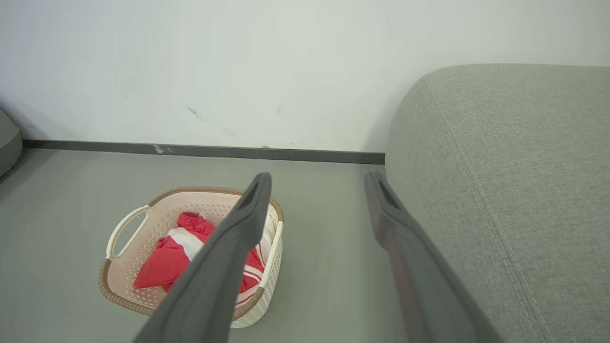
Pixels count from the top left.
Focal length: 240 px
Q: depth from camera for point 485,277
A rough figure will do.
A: roughly 20 centimeters
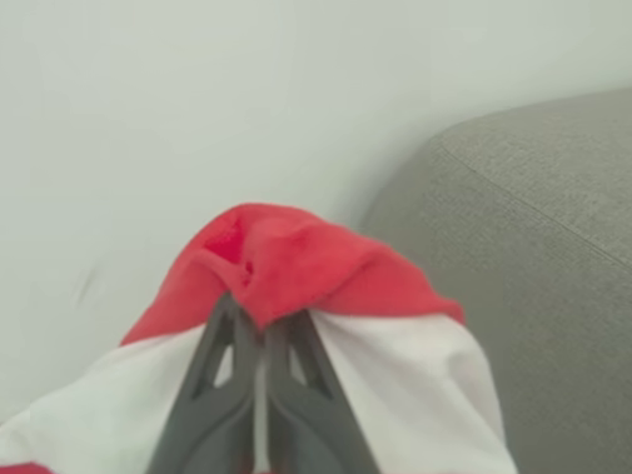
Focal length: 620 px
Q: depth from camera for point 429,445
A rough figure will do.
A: roughly 9 centimeters
